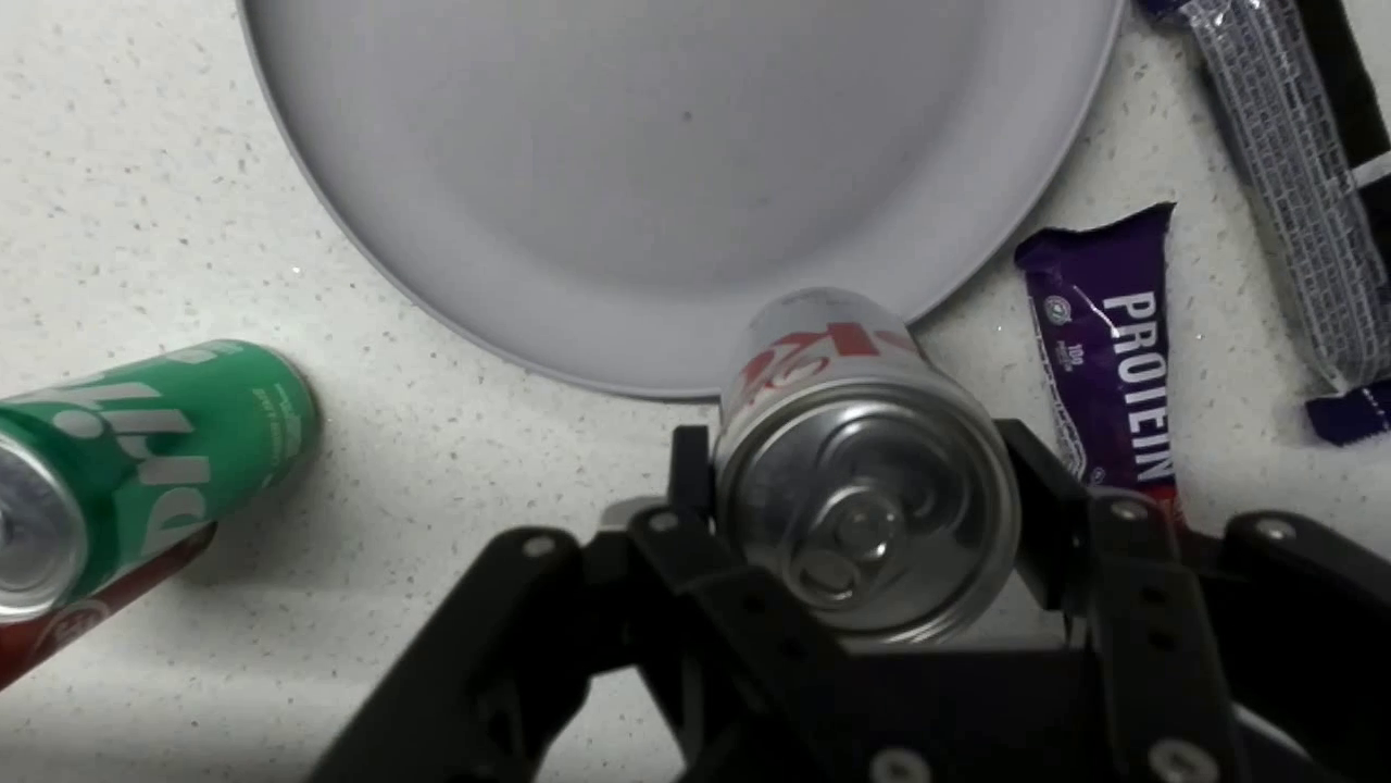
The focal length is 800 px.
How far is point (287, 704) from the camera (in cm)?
33.1
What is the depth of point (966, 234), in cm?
25.0
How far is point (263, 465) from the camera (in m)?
0.263
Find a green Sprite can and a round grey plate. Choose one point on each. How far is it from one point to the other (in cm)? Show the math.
Green Sprite can: at (142, 447), depth ~ 21.8 cm
Round grey plate: at (605, 166), depth ~ 26.0 cm
Difference in the image plane ~ 15.0 cm
Depth difference = 26.0 - 21.8 = 4.2 cm
Total distance = sqrt(difference in the image plane**2 + depth difference**2) = sqrt(15.0**2 + 4.2**2) = 15.6 cm
